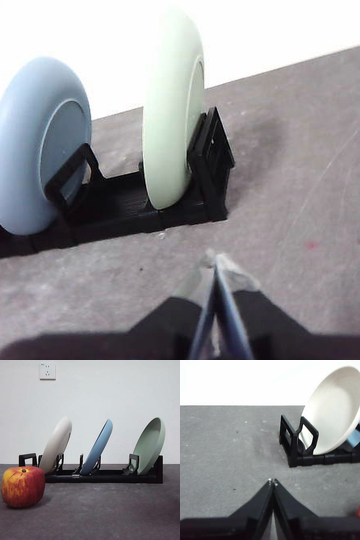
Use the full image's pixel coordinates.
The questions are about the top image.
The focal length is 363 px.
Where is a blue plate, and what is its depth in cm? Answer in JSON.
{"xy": [36, 144], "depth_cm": 34.7}
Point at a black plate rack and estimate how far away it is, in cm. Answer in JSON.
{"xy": [125, 201], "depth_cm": 46.0}
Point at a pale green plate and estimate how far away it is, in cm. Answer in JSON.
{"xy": [172, 114], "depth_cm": 29.1}
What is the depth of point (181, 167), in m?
0.328
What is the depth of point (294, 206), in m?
0.352
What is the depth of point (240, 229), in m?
0.350
